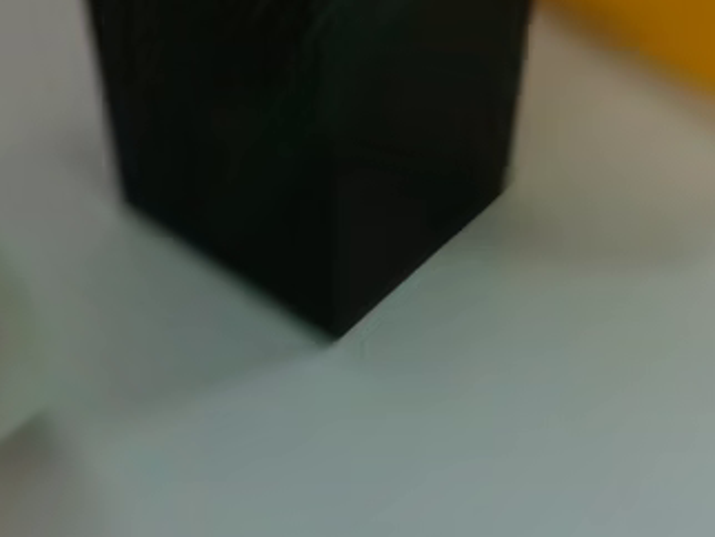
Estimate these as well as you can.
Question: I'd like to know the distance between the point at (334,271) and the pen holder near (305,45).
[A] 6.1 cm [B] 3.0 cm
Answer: A

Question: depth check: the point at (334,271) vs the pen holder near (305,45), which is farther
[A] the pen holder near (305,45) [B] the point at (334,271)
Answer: B

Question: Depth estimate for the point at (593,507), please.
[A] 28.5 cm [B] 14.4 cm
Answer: A

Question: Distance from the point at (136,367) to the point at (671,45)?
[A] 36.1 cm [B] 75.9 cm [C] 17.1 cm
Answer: C

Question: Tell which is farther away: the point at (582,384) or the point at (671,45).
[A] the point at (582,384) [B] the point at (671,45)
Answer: B

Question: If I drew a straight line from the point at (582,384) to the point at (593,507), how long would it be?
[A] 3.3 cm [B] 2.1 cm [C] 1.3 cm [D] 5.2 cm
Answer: A

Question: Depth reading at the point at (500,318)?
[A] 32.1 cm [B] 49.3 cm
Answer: A

